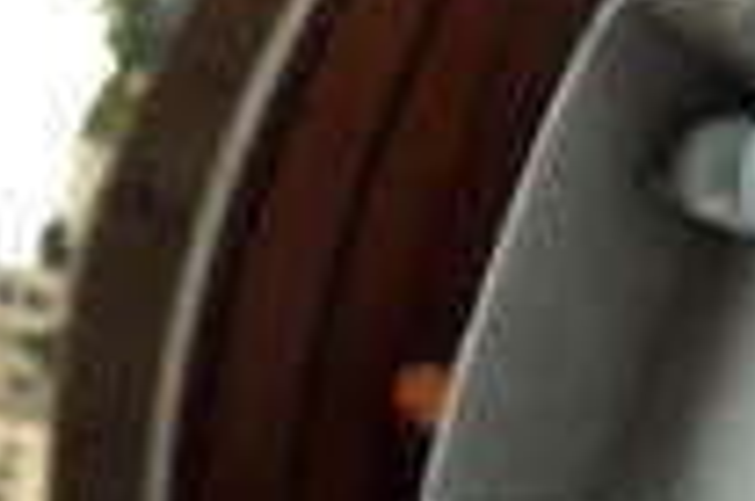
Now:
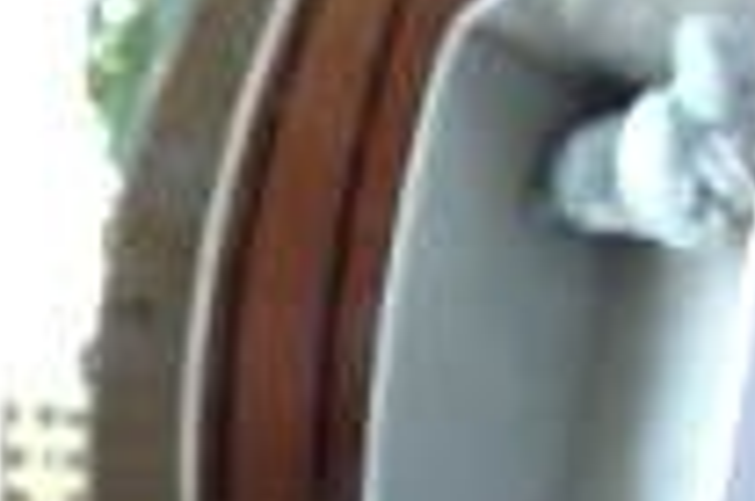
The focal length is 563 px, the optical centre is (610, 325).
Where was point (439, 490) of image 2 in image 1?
[499, 443]
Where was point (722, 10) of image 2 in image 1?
out of view
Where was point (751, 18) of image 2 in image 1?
out of view
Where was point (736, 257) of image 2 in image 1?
out of view
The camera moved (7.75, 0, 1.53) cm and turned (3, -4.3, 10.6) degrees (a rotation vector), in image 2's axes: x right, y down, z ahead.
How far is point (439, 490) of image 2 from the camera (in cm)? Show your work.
In image 1: (499, 443)
Lens distortion: too large to triangulate
Depth by eye ≈ 32.8 cm
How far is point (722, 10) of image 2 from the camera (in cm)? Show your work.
In image 1: out of view, so can't triangulate
Depth by eye ≈ 25.4 cm
